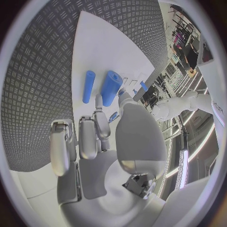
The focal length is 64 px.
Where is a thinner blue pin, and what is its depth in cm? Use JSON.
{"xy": [89, 86], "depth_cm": 9.4}
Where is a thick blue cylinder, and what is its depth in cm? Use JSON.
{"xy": [111, 87], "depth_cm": 11.5}
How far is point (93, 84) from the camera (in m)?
0.119
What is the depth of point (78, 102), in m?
0.128
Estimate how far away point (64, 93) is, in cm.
8.9
